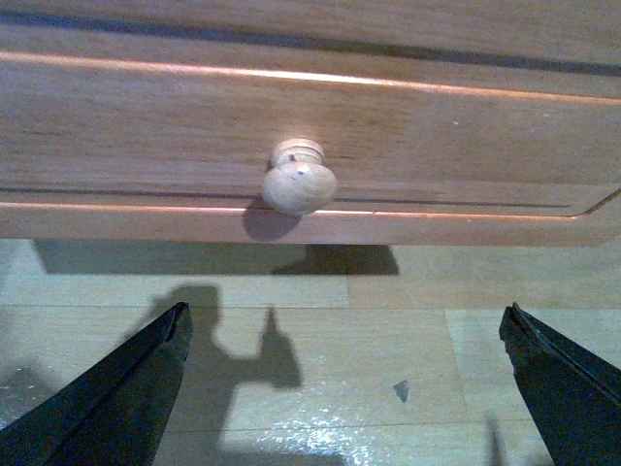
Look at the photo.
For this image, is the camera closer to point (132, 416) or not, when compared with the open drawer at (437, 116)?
Yes.
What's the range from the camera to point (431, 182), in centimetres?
About 15.9 cm.
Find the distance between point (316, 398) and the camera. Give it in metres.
About 0.374 m.
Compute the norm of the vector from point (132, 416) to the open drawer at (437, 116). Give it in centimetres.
About 12.0 cm.
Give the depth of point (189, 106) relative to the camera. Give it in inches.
About 4.6 in.
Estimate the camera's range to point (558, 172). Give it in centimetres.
About 15.9 cm.
